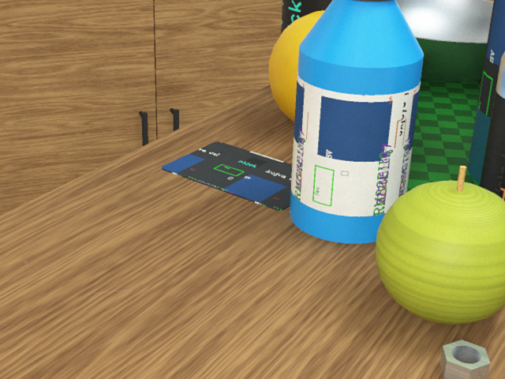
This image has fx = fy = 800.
distance camera the surface at (336,117)
A. 737 millimeters
B. 519 millimeters
C. 366 millimeters
Answer:
C
Could you estimate how far the card at pixel (237,174) is from the camera?
A. 276 millimeters
B. 461 millimeters
Answer:
B
At what distance from the camera does the nut at pixel (464,361) appear?
A. 515 millimeters
B. 309 millimeters
C. 186 millimeters
D. 857 millimeters
Answer:
B
How far is it from the card at pixel (237,174) over to the surface at (314,66)?
A. 161 millimeters
B. 114 millimeters
C. 227 millimeters
D. 321 millimeters
Answer:
B
I need to know which of the surface at (0,178) and the surface at (368,100) is farther from the camera.
A. the surface at (368,100)
B. the surface at (0,178)
Answer:
B
the depth at the surface at (488,214)?
A. 309 millimeters
B. 490 millimeters
Answer:
A
